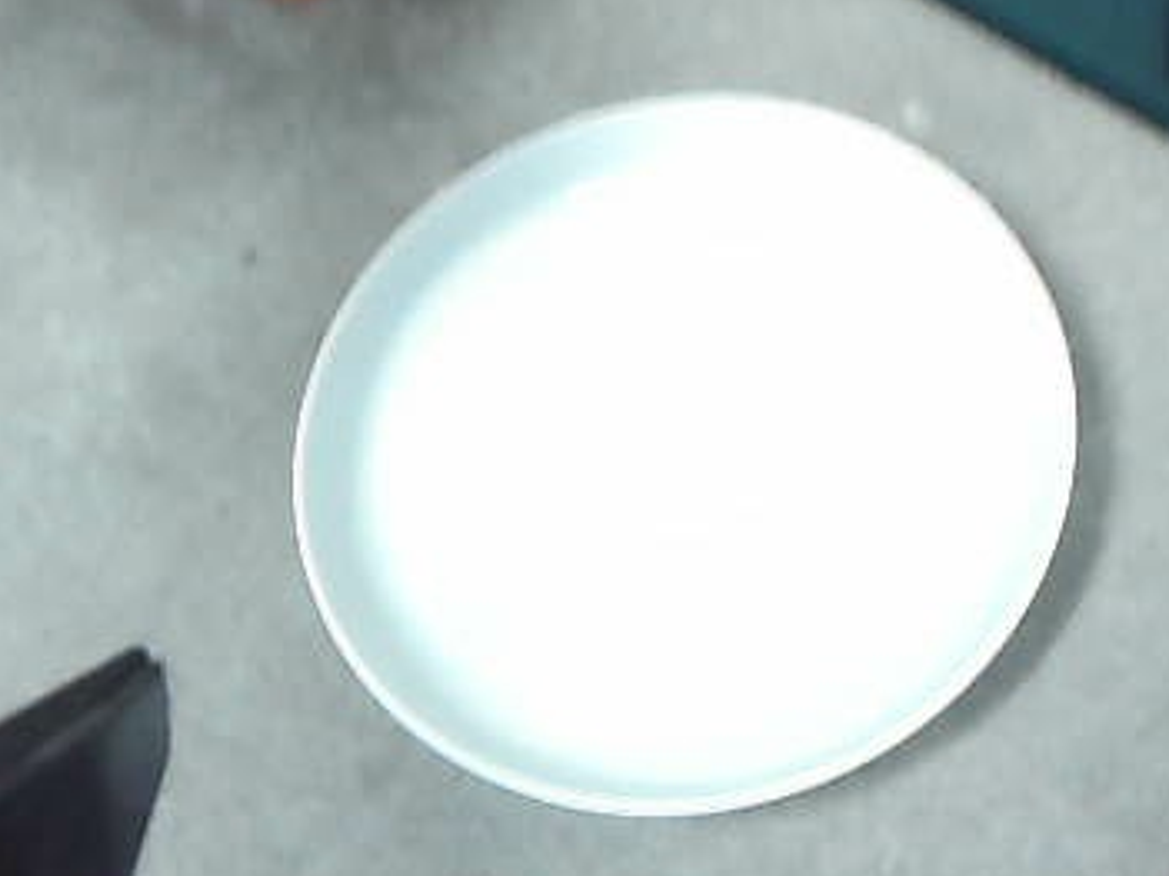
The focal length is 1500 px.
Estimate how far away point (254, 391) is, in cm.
39.8
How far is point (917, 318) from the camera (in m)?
0.372
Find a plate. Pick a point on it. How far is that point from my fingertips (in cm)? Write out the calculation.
Where the fingertips would meet: pixel (694, 692), depth ≈ 12.3 cm
Plate: pixel (691, 438), depth ≈ 36.8 cm
Forward = object depth − fingertip depth = 36.8 − 12.3 = 24.5 cm
Right of the fingertips ≈ 0.1 cm
Down from the fingertips ≈ -0.4 cm
Total distance = √(forward² + right² + down²) = √(24.5² + 0.1² + (-0.4)²) = 24.5 cm
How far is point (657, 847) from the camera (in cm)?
32.4
